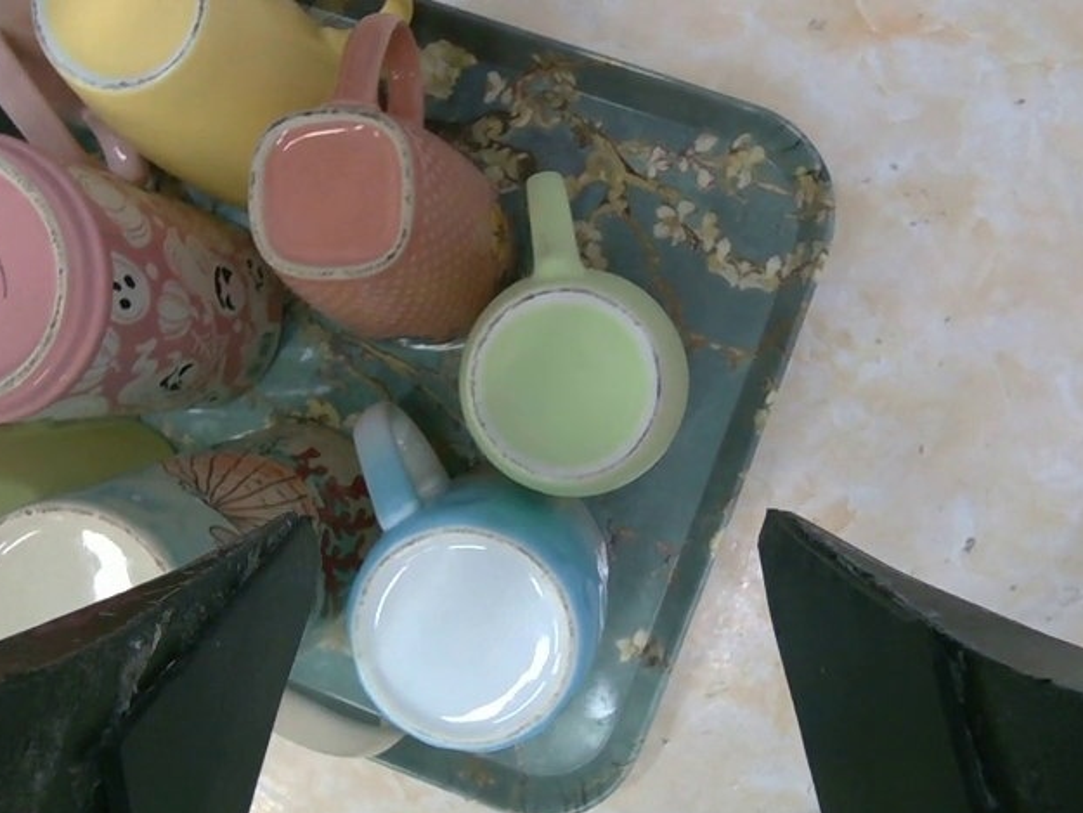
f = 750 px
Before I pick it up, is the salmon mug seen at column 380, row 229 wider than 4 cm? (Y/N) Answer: Y.
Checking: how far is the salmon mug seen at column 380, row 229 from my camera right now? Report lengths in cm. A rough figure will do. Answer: 21 cm.
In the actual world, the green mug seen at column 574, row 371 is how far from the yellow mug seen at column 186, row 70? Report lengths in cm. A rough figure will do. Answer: 15 cm.
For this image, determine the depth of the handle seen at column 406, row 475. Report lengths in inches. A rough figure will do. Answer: 10 in.
